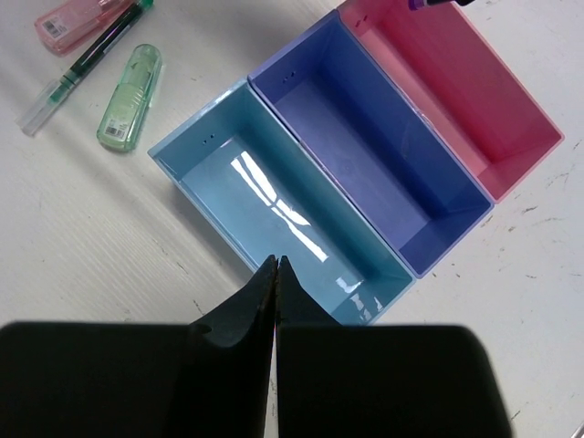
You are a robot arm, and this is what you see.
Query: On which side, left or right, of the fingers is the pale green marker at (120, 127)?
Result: left
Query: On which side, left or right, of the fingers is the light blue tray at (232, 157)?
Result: left
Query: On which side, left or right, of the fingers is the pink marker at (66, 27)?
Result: left
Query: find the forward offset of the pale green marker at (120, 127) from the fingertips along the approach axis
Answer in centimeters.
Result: 14.2
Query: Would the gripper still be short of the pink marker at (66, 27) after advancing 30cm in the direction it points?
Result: No
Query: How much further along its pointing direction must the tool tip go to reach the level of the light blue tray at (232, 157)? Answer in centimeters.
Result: 13.9
